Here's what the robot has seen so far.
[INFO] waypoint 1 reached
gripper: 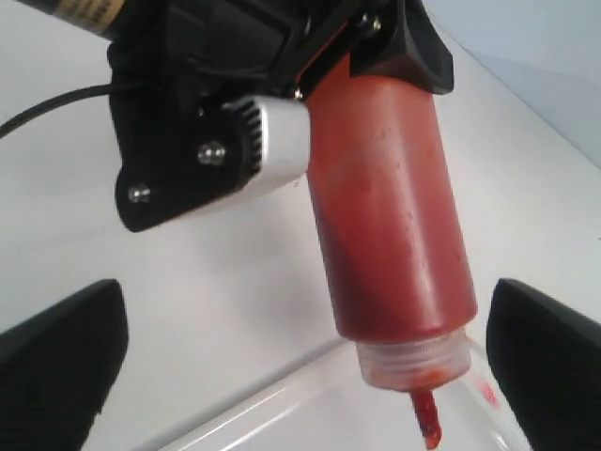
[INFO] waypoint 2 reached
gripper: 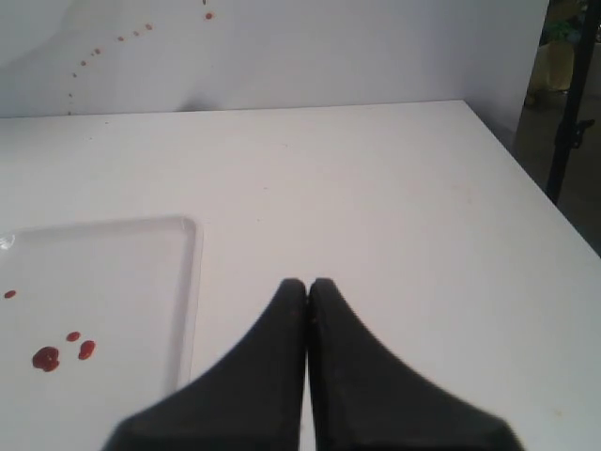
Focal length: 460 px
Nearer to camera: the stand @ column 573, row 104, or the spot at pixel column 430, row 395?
The spot at pixel column 430, row 395
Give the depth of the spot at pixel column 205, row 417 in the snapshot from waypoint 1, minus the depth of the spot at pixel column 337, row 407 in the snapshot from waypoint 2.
9.2 inches
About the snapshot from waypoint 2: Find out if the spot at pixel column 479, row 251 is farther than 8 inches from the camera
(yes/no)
Yes
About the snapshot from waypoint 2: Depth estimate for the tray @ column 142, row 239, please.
Around 17.8 inches
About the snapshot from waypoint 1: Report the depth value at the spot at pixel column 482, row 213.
Around 17.9 inches
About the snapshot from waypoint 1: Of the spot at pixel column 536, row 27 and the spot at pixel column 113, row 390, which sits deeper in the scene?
The spot at pixel column 536, row 27
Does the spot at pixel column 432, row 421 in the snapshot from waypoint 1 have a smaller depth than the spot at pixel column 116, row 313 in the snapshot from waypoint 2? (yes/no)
Yes
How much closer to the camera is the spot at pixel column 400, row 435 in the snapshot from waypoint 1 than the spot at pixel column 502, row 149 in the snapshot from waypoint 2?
11.3 inches
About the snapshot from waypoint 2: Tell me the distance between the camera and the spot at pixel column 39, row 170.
Around 22.9 inches
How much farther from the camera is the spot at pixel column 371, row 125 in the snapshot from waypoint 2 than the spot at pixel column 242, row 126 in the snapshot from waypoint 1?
21.2 inches
